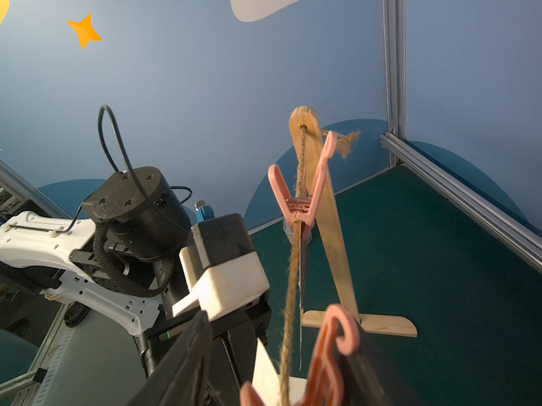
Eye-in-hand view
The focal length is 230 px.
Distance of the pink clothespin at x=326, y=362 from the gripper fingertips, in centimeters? 2.6 cm
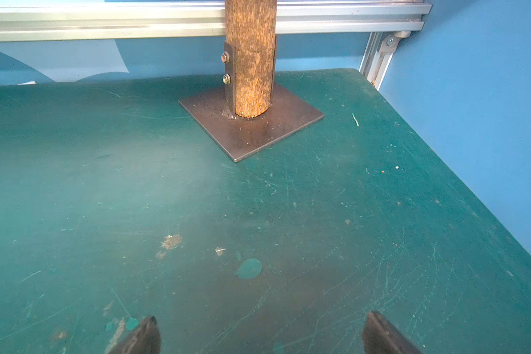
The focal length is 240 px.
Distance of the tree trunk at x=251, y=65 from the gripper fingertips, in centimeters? 25.9 cm
